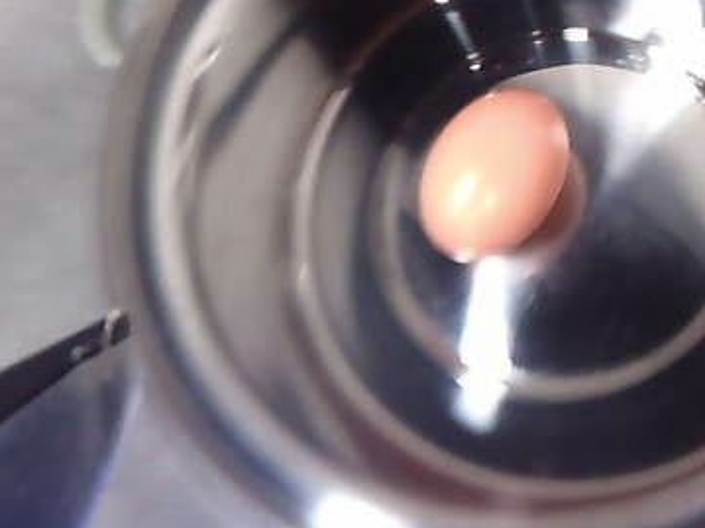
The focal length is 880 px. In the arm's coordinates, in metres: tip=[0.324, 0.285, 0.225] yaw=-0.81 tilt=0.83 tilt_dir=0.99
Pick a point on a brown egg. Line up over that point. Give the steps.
Brown egg: at (493, 169)
Where the gripper would land: (575, 476)
Offset right in the image ≈ -0.011 m
Offset up in the image ≈ 0.080 m
Image right, in the arm's axes = (cos(yaw), sin(yaw)) = (cos(-0.81), sin(-0.81)) = (0.689, -0.724)
Image up, in the arm's axes = (-sin(yaw), cos(yaw)) = (0.724, 0.689)
Move = offset right · image right + offset up · image up = -0.011 · (0.689, -0.724) + 0.080 · (0.724, 0.689) = (0.050, 0.063) m
Goal = tip + move = (0.324, 0.285) + (0.050, 0.063) = (0.374, 0.348) m
Distance to move = √(0.050² + 0.063²) = 0.080 m
Lined up already (within 0.02 m)? 0.080 ≥ 0.02, so no
